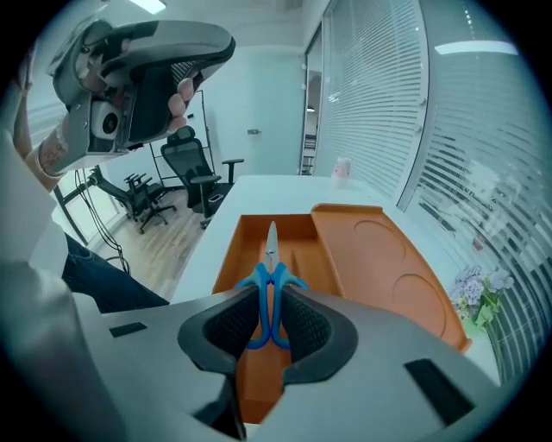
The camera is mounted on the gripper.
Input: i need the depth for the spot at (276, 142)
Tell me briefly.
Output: The depth of the spot at (276, 142) is 1.97 meters.
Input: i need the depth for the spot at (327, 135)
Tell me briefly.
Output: The depth of the spot at (327, 135) is 0.96 meters.
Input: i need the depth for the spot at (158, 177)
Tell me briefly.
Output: The depth of the spot at (158, 177) is 2.16 meters.
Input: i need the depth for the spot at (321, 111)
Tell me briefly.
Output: The depth of the spot at (321, 111) is 1.01 meters.
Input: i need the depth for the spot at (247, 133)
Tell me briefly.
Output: The depth of the spot at (247, 133) is 1.87 meters.
